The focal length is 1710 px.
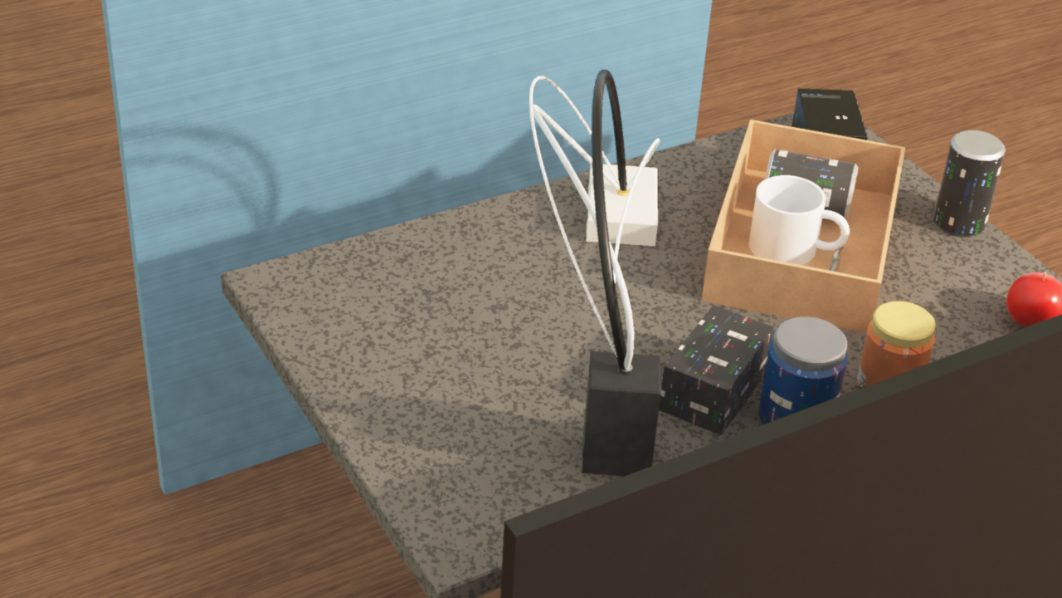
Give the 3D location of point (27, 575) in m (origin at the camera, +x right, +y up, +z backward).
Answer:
(-0.734, -0.402, -2.489)

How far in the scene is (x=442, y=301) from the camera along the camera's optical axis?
78.85 inches

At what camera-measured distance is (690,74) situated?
8.826 ft

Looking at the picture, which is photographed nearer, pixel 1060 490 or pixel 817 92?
pixel 1060 490

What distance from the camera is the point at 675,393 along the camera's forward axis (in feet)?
6.037

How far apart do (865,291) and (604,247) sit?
0.413 meters

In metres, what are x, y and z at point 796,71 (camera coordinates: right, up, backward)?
(0.581, 0.498, -3.744)

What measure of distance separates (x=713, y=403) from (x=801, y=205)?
39.8cm

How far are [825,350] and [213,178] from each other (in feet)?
3.137

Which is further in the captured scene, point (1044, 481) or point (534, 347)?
point (534, 347)

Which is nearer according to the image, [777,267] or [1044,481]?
[1044,481]

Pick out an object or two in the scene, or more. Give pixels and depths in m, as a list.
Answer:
- jar [802, 367]: 1.773 m
- box [716, 370]: 1.825 m

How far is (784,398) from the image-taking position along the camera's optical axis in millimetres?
1803

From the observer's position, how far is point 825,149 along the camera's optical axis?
2.202 m

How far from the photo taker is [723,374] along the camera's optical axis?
182.1 centimetres

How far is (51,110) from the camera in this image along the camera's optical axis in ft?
11.418

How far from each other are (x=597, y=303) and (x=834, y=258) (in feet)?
1.010

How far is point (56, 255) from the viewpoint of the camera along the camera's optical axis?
121.97 inches
